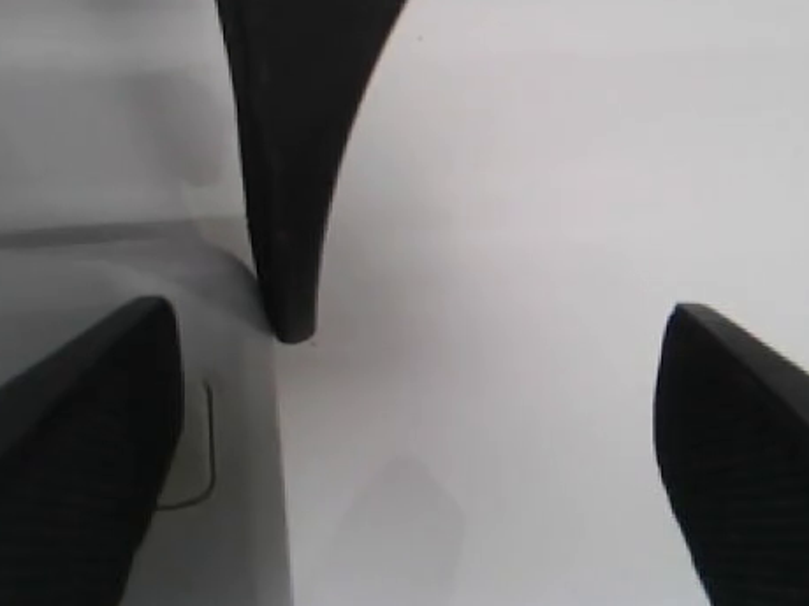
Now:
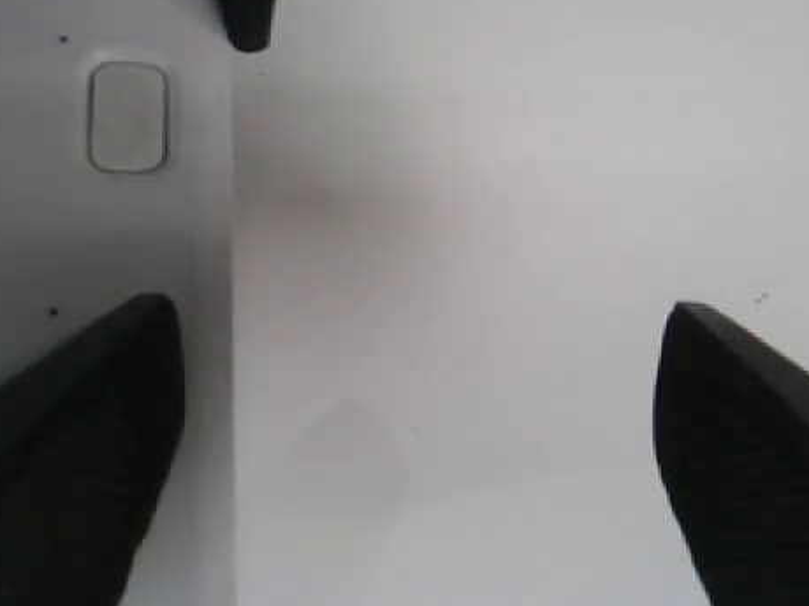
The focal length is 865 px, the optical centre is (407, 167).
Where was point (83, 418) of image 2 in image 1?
on the gripper
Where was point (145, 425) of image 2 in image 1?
on the gripper
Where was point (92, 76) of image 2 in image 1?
hidden
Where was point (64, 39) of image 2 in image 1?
hidden
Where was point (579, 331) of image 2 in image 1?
[685, 600]
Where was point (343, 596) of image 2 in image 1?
out of view
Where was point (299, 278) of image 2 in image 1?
[367, 577]
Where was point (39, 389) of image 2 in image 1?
on the gripper
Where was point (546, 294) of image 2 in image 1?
[641, 559]
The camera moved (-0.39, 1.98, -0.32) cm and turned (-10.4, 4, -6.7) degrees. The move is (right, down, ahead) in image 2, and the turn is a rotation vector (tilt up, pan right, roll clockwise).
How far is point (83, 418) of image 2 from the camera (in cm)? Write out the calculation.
Same point in image 1: it moves with the camera, so can't triangulate
Estimated depth: about 9.0 cm
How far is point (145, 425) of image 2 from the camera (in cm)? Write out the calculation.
Same point in image 1: it moves with the camera, so can't triangulate
Estimated depth: about 10.7 cm
